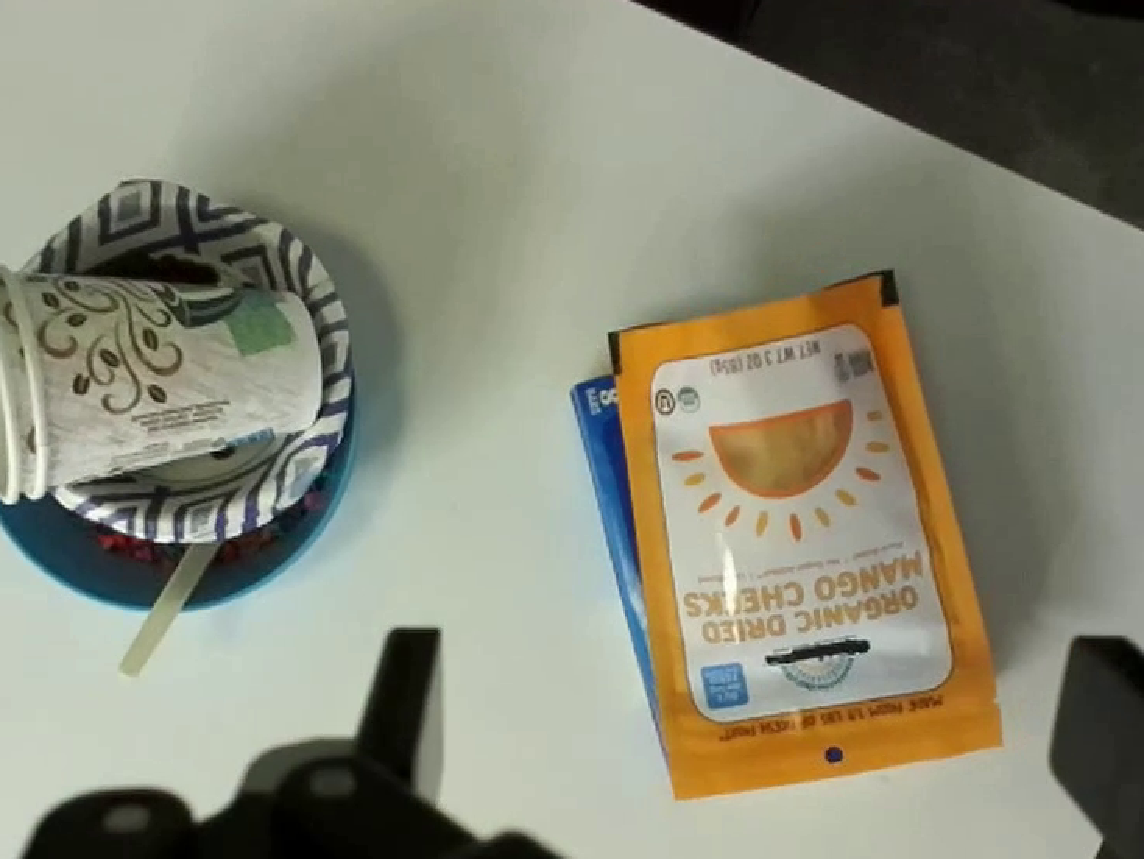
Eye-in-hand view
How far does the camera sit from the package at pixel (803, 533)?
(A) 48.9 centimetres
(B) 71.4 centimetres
(A)

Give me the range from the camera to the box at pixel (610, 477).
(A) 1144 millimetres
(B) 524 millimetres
(B)

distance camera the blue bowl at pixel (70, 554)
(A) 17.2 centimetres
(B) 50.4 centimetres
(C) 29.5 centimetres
(B)

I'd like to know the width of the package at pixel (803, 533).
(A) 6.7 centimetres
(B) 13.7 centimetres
(B)

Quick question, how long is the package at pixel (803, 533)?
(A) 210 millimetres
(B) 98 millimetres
(A)

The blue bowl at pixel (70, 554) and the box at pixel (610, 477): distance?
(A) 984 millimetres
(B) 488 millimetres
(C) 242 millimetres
(C)

